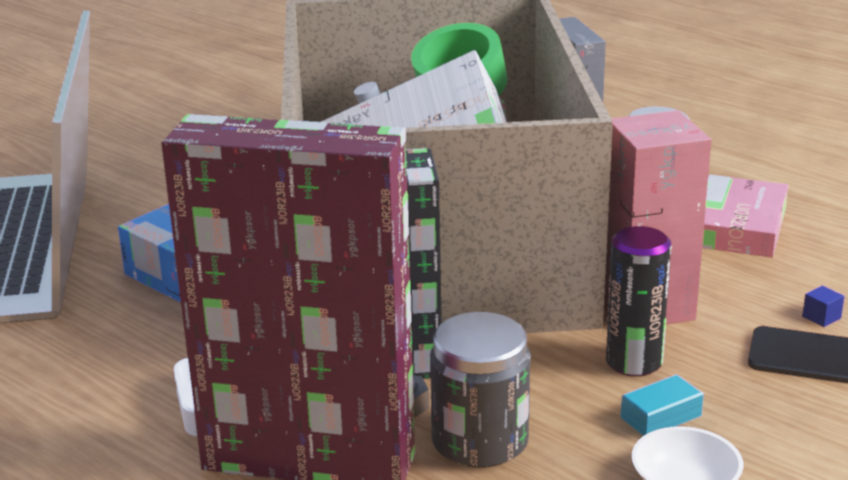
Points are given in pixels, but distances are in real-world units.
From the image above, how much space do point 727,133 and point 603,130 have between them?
56.6 centimetres

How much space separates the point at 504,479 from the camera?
1110 mm

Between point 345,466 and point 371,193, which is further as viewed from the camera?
point 345,466

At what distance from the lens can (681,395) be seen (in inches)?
45.90

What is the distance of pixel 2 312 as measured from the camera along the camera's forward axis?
1344mm

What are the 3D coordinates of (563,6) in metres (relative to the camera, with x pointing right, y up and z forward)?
(0.230, 0.385, 2.206)

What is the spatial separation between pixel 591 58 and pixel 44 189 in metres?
0.662

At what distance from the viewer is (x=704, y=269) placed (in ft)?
4.645

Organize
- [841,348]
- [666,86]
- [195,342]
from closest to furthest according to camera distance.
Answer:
[195,342], [841,348], [666,86]

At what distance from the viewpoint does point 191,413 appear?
3.810 feet

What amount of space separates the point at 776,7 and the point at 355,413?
1376 mm

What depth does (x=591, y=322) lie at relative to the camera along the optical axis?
1311mm

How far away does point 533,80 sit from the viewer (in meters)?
1.606

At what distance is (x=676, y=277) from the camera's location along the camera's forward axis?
1.295 metres

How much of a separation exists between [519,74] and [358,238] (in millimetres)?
661

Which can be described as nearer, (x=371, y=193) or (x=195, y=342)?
(x=371, y=193)

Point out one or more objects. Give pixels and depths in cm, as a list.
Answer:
- box (743, 215): 145.8 cm

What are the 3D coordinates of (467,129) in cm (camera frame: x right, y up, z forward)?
(3.9, 9.9, 120.5)
